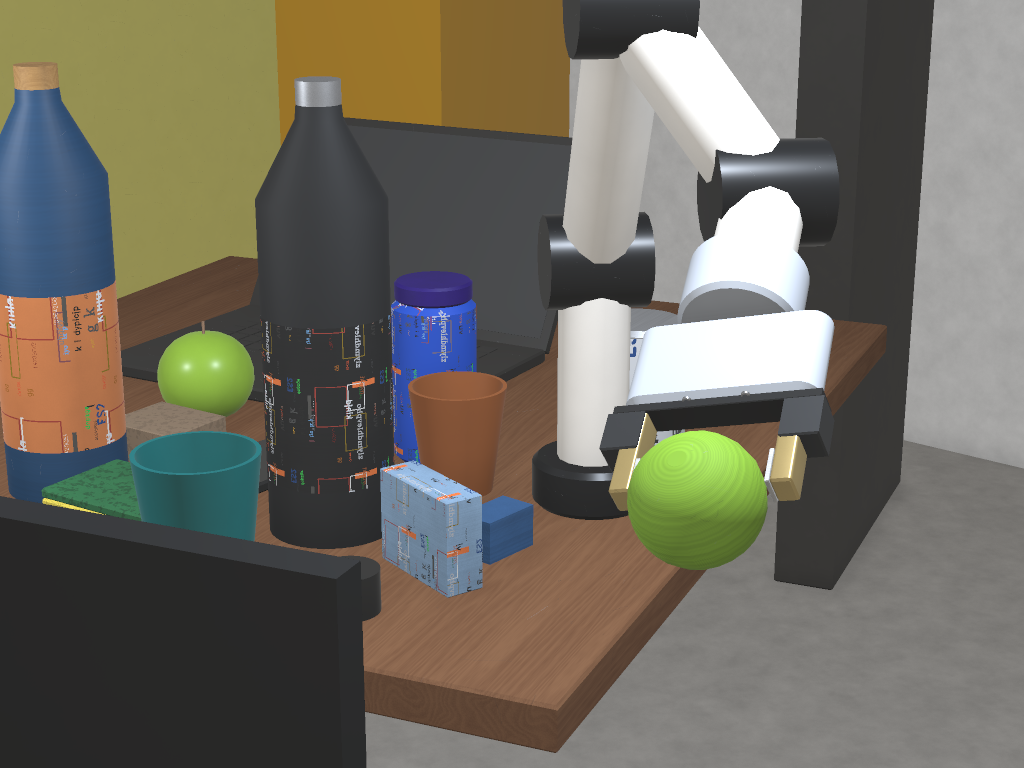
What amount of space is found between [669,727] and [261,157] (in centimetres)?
239.2

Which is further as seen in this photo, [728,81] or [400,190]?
[400,190]

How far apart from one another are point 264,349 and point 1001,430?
3.022 m

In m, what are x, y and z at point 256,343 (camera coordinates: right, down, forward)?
(-0.238, -0.038, 1.607)

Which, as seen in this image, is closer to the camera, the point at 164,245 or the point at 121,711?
the point at 121,711

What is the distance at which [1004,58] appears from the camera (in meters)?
3.688

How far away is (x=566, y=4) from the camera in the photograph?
1063 millimetres

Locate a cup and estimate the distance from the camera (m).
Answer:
(459, 425), 1.231 m

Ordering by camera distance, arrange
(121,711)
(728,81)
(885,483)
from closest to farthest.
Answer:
1. (121,711)
2. (728,81)
3. (885,483)

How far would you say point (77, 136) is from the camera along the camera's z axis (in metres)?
1.204

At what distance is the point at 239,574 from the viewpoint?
0.691 meters

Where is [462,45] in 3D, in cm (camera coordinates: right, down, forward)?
(-9.1, -62.4, 317.9)

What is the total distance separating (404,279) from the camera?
1305 mm

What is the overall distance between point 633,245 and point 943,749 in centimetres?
173.9

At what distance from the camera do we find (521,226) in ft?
5.371

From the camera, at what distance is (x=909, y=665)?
2947 mm

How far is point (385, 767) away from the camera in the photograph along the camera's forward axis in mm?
2622

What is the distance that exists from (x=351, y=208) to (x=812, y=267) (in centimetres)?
207.9
